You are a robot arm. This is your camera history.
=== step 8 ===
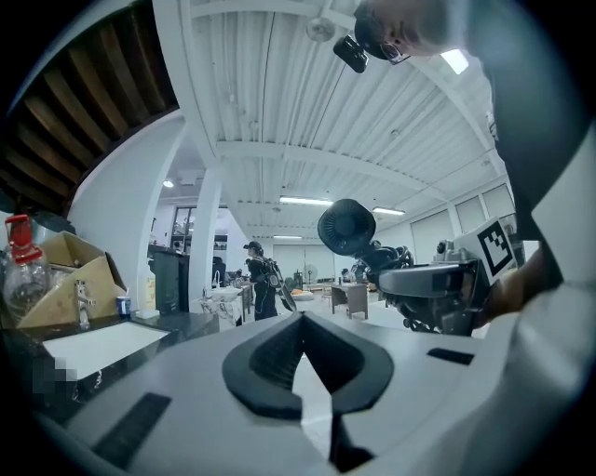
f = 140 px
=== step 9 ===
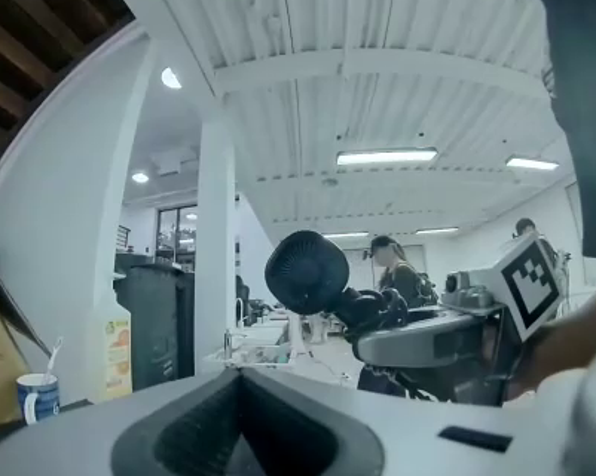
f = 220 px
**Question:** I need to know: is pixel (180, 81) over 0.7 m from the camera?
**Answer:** Yes

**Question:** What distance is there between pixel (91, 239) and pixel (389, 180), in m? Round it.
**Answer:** About 3.7 m, straight-line.

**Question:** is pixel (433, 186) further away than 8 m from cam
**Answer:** No

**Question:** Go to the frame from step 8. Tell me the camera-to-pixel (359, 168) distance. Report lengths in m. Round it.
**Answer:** It's about 2.1 m away.

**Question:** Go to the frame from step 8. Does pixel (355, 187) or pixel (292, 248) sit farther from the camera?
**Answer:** Pixel (292, 248).

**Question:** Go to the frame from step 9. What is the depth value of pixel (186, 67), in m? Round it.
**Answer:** The depth is 1.2 m.

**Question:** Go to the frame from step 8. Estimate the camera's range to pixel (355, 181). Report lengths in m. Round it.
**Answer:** 2.8 m, roughly.

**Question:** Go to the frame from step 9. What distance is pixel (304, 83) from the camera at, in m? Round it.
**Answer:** Depth: 1.9 m.

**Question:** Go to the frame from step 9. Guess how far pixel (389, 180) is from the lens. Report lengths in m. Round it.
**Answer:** Looks like 3.5 m.

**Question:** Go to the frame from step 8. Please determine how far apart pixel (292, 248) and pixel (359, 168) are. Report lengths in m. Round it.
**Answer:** Best guess: 3.4 m.

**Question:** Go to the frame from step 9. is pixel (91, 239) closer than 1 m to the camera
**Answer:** Yes

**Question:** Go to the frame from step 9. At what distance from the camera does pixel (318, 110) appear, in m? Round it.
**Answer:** About 2.2 m from the camera.

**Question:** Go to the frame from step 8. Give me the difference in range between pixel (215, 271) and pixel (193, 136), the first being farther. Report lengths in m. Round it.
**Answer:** 1.4 m more distance.

